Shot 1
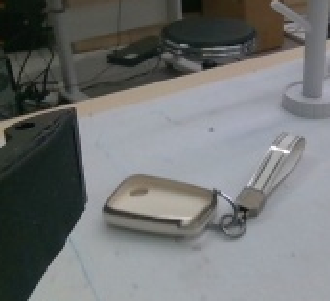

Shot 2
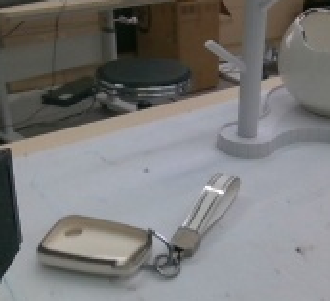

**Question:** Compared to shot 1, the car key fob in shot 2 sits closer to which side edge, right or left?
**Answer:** left

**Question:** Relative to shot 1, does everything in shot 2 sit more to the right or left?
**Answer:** left

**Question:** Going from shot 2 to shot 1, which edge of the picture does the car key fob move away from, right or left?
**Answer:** left

